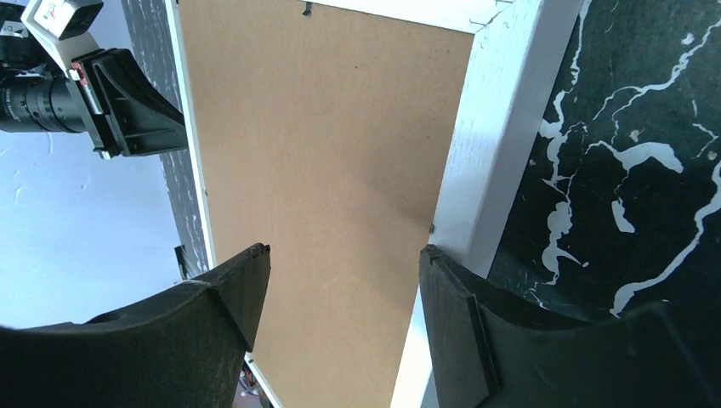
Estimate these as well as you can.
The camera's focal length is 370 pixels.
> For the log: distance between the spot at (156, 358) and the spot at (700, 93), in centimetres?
Just about 13.9 centimetres.
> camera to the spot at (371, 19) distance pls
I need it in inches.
About 5.9 inches from the camera.
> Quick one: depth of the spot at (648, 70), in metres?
It's roughly 0.101 metres from the lens.
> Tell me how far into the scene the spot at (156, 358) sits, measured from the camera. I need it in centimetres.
Depth: 6.5 centimetres.
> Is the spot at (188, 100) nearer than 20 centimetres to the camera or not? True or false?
False.
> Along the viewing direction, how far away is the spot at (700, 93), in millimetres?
I'd estimate 94 millimetres.
